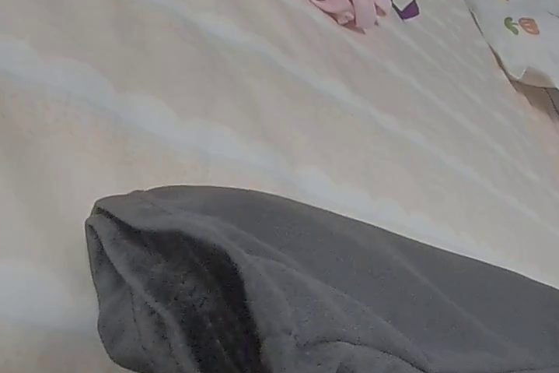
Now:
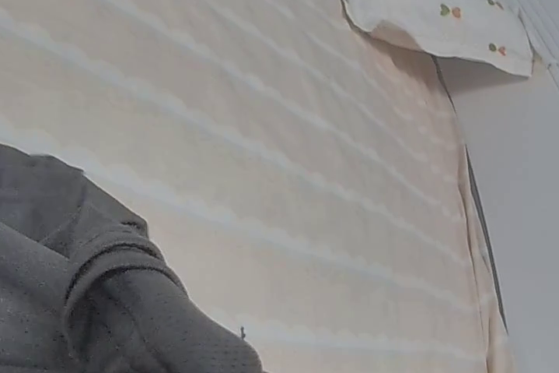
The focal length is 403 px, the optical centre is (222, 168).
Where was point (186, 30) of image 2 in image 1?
[461, 112]
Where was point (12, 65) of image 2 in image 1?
[426, 173]
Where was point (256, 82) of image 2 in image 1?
[501, 149]
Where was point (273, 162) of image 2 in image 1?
[534, 220]
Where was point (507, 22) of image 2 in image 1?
out of view
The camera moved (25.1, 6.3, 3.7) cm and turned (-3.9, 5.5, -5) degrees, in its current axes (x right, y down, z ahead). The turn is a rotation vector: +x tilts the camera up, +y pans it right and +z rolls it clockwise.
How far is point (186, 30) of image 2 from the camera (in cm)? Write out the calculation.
In image 1: (461, 112)
Lens distortion: too large to triangulate
Depth by eye ≈ 36.1 cm
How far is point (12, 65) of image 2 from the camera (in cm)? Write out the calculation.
In image 1: (426, 173)
Lens distortion: too large to triangulate
Depth by eye ≈ 23.7 cm
